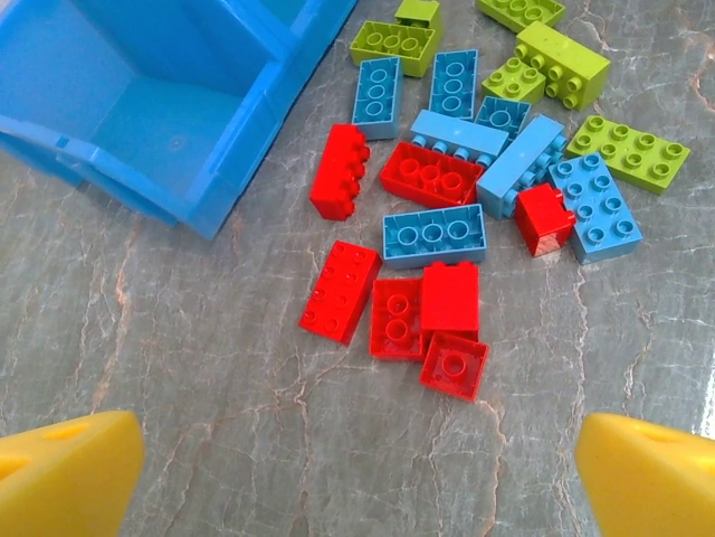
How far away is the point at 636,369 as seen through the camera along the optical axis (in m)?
0.24

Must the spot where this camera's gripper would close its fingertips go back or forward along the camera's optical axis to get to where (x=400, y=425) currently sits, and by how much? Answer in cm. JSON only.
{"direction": "forward", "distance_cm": 17.0}

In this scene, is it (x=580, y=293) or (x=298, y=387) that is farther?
(x=298, y=387)

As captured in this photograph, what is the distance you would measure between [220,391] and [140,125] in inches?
11.26

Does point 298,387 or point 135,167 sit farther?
point 135,167

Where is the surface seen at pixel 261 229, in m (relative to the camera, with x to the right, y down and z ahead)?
(-0.071, -0.031, 0.346)

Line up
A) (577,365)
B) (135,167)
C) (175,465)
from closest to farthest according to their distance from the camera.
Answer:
(577,365) → (175,465) → (135,167)

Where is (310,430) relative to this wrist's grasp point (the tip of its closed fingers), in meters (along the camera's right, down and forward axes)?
(-0.028, 0.067, 0.184)

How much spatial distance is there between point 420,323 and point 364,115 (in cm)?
17.8

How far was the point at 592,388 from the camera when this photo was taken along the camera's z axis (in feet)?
0.80

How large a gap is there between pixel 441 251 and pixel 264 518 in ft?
0.65

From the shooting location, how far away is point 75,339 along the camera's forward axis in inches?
14.05

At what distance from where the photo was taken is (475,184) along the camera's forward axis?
0.928 ft

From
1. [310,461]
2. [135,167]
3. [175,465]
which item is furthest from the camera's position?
[135,167]

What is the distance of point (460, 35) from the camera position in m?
0.36

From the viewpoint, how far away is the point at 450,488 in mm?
244

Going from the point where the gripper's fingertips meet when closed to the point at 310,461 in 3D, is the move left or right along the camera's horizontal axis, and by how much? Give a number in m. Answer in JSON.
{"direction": "left", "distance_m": 0.027}

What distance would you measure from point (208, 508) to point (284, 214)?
21.0cm

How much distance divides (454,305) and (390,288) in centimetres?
4.4

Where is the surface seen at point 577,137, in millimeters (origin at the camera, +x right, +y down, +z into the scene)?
(149, -88, 289)

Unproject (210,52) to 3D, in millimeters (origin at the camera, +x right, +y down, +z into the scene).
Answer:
(-116, -179, 359)

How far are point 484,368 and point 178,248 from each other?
0.839ft

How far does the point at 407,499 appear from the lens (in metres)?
0.25

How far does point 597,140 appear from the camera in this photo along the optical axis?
11.30 inches

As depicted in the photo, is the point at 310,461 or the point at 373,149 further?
the point at 373,149

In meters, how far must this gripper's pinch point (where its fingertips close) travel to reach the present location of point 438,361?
0.17

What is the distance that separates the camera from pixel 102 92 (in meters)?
0.45
